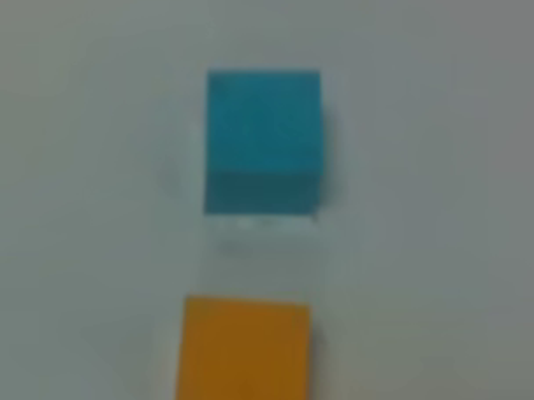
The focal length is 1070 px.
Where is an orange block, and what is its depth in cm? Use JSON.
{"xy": [246, 348], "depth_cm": 33.3}
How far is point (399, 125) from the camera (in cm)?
40.7
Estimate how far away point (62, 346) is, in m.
0.37
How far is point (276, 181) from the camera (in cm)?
36.4
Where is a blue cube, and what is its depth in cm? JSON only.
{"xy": [262, 114], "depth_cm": 36.6}
